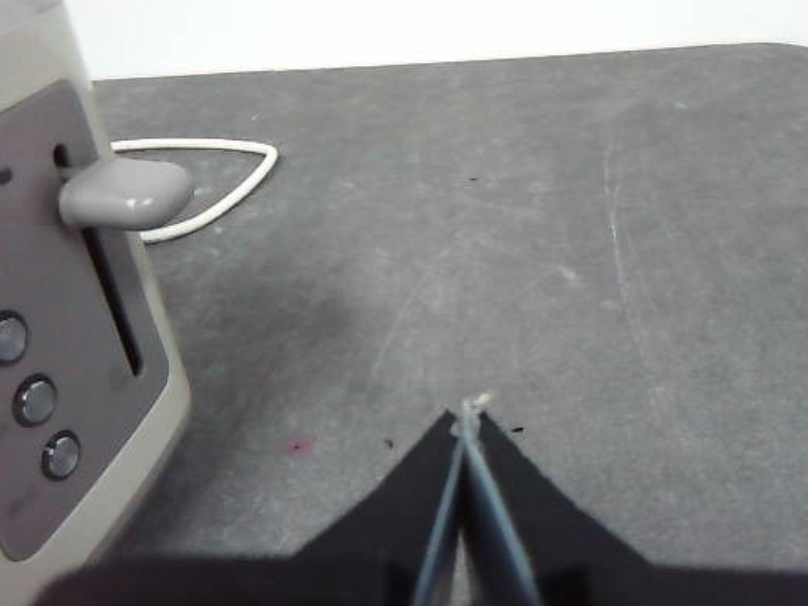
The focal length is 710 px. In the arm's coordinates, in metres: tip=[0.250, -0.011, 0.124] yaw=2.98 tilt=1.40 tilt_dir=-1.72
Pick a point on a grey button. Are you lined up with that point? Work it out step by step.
Grey button: at (125, 193)
Where the gripper would land, going straight down: below the image
Offset right in the image ≈ -0.095 m
Offset up in the image ≈ 0.079 m
Image right, in the arm's axes = (cos(yaw), sin(yaw)) = (cos(2.98), sin(2.98)) = (-0.987, 0.161)
Image up, in the arm's axes = (-sin(yaw), cos(yaw)) = (-0.161, -0.987)
Move = offset right * image right + offset up * image up = -0.095 * (-0.987, 0.161) + 0.079 * (-0.161, -0.987) = (0.081, -0.093) m
Goal = tip + move = (0.250, -0.011) + (0.081, -0.093) = (0.331, -0.104) m
Length of the move = sqrt(0.081^2 + (-0.093)^2) = 0.123 m
Lined up (within 0.02 m)? 0.123 >= 0.02, so no
